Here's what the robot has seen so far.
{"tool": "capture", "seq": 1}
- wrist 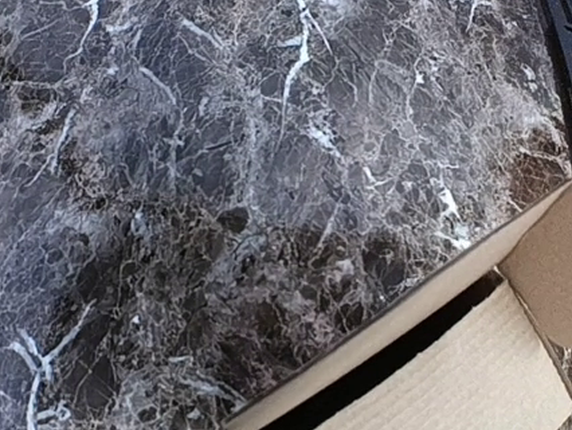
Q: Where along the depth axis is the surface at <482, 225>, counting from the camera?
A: 11.1 inches
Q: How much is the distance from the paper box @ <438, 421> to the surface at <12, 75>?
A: 13.3 inches
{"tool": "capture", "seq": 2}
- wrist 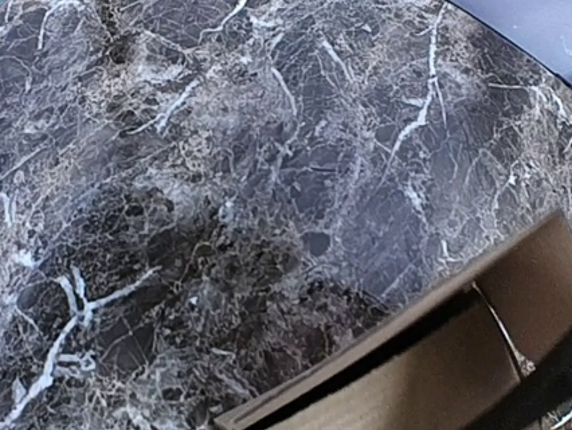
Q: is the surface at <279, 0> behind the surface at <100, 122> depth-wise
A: yes
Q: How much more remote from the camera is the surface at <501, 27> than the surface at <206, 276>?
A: 7.8 inches
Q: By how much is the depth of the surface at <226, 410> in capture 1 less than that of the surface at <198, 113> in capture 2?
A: 2.5 inches
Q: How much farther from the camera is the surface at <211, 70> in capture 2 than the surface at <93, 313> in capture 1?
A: 2.8 inches
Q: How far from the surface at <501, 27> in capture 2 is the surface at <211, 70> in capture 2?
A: 13.4 inches
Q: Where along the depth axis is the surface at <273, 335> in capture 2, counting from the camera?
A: 9.7 inches
